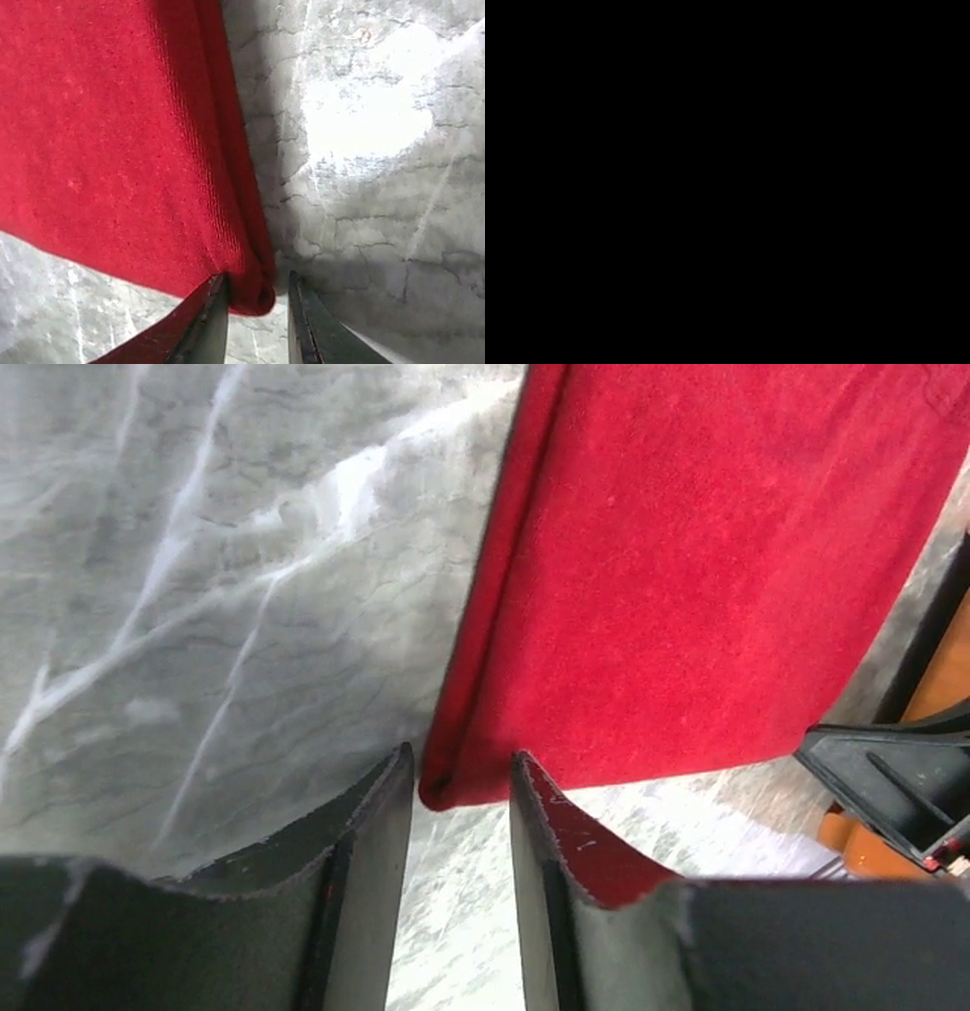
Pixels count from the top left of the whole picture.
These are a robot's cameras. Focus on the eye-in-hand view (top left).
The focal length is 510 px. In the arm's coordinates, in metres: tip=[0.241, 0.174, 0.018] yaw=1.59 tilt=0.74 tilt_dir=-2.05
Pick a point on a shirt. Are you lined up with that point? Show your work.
Shirt: at (43, 83)
Going straight down, the gripper lands at: (256, 286)
Offset right in the image ≈ -0.088 m
Offset up in the image ≈ 0.046 m
Image right, in the arm's axes = (cos(yaw), sin(yaw)) = (cos(1.59), sin(1.59)) = (-0.019, 1.000)
Image up, in the arm's axes = (-sin(yaw), cos(yaw)) = (-1.000, -0.019)
Move = offset right · image right + offset up · image up = -0.088 · (-0.019, 1.000) + 0.046 · (-1.000, -0.019) = (-0.044, -0.089) m
Goal = tip + move = (0.241, 0.174) + (-0.044, -0.089) = (0.197, 0.085) m
Distance to move = √((-0.044)² + (-0.089)²) = 0.099 m
Lined up (within 0.02 m)? 0.099 ≥ 0.02, so no
